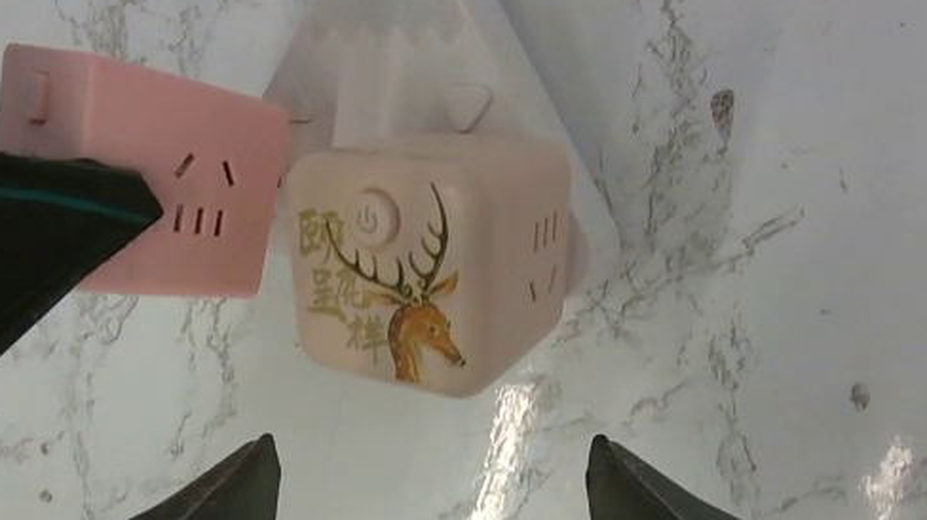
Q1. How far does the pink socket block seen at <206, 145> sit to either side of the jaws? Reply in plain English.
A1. For the fingers to line up with the pink socket block seen at <206, 145>, the hand should shift 61 millimetres to the left.

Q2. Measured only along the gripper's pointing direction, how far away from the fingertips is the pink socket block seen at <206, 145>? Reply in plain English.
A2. The along-axis distance from the fingertips to the pink socket block seen at <206, 145> works out to 93 millimetres.

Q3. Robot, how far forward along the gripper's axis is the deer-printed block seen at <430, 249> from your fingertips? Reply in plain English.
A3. The forward offset of the deer-printed block seen at <430, 249> from the gripper's fingertips along the approach axis is 47 millimetres.

